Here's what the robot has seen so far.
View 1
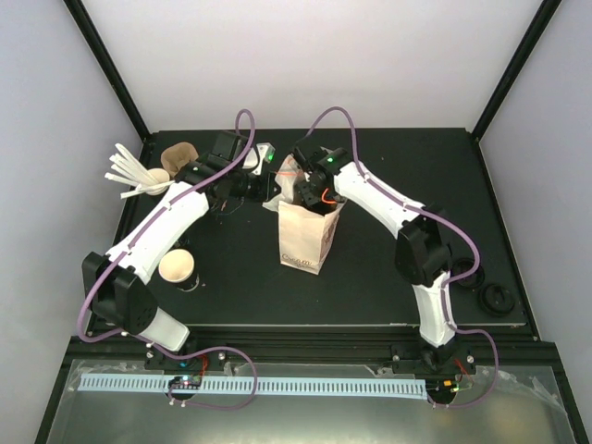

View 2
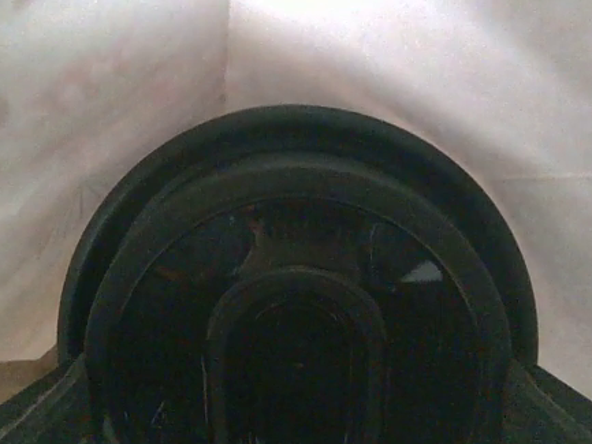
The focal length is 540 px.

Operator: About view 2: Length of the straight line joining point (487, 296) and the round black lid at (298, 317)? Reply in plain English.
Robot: It comes to 3.1 cm.
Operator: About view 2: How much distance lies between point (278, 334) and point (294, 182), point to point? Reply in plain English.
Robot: approx 2.5 cm
